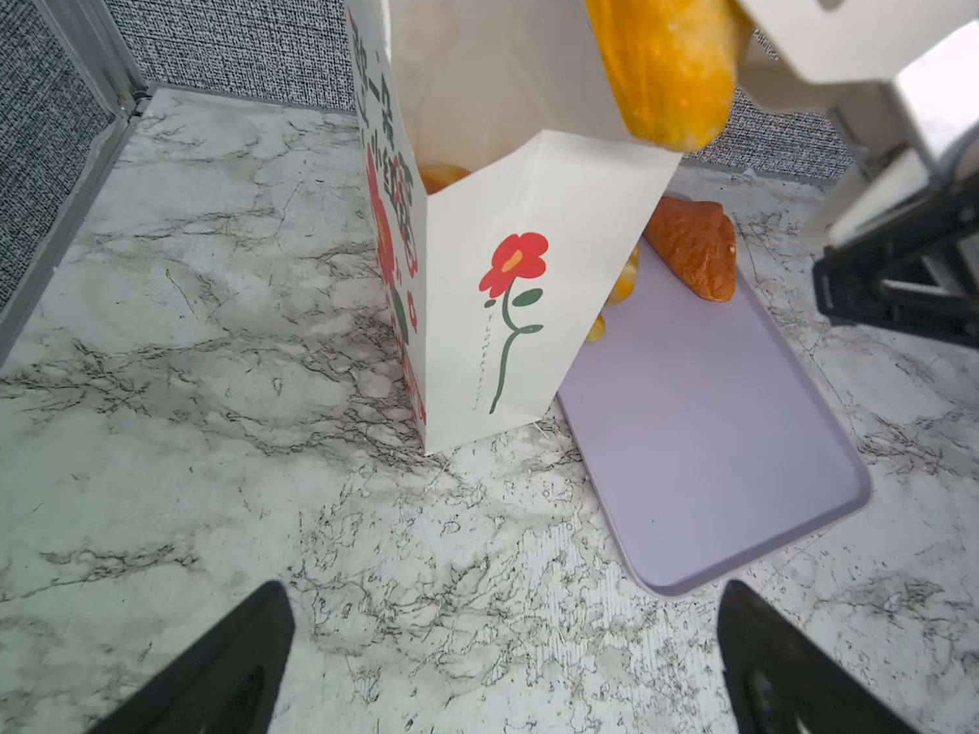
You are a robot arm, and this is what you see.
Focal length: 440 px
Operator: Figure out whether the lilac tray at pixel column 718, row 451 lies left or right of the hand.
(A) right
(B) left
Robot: A
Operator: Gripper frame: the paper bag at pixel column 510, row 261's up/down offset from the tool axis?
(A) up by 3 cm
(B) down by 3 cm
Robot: A
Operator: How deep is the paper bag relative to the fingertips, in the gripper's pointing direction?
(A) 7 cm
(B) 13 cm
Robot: B
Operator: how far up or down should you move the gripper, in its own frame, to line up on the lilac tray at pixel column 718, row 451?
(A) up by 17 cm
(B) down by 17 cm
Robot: B
